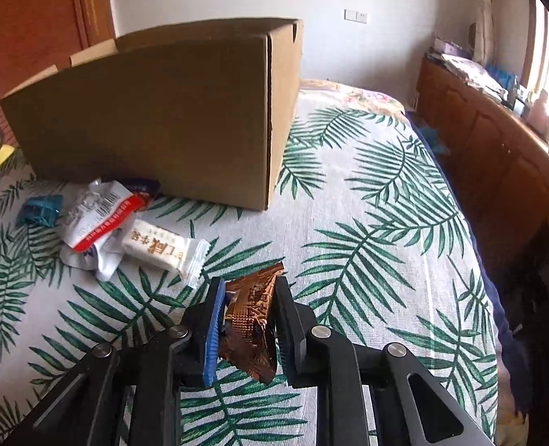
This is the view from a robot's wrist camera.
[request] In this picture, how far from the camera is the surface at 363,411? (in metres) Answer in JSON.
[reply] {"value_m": 0.046}
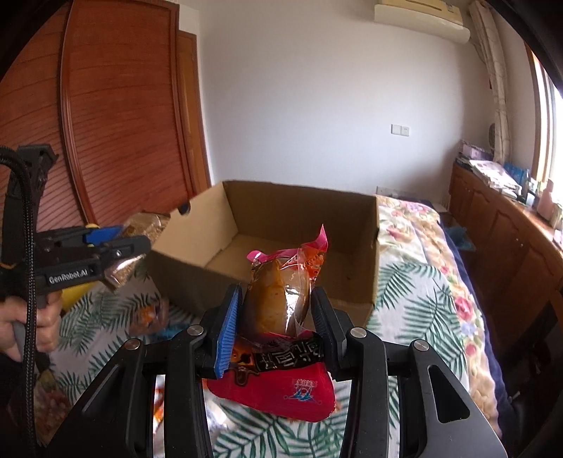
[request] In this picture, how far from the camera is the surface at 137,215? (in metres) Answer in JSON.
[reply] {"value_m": 0.206}
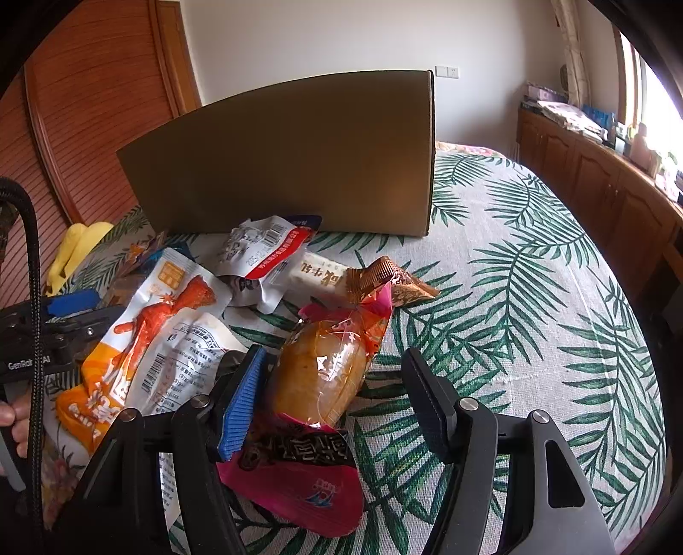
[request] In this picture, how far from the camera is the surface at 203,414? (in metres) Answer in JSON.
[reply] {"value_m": 0.066}
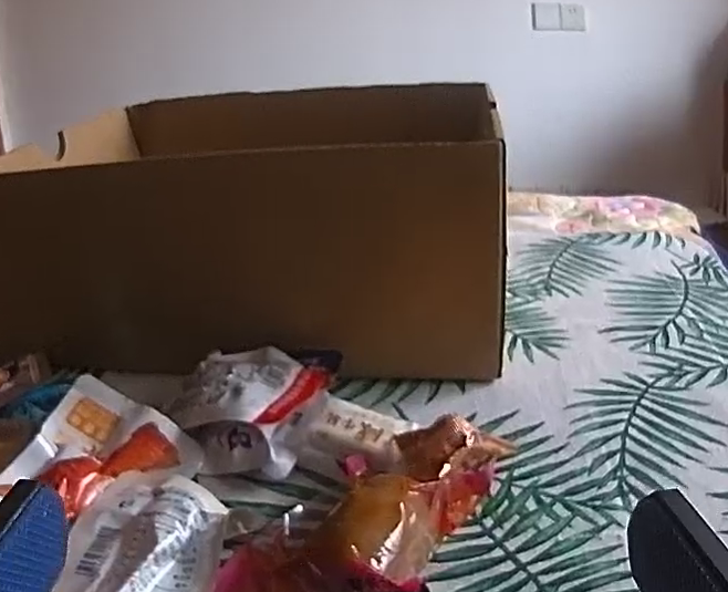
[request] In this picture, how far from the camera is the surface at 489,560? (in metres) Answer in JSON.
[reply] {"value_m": 0.225}
